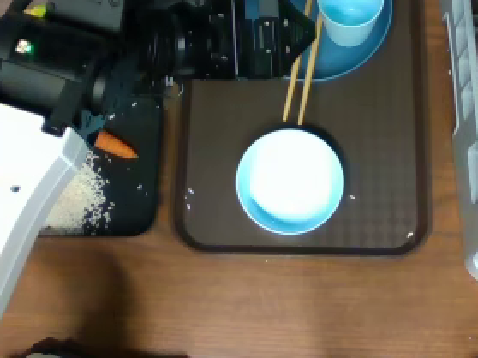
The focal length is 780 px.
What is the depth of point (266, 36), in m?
0.58
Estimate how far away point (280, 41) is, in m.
0.58
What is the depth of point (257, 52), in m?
0.59
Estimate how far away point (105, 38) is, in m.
0.46
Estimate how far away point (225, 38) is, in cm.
57.9
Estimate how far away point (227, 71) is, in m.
0.58
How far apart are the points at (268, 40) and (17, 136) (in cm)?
20.8
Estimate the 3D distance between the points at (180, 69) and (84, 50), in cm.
13.1
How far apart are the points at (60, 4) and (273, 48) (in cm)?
15.7
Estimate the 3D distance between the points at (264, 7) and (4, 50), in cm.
20.3
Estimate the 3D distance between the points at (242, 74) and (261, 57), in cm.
2.0
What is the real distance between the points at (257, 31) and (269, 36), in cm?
1.3
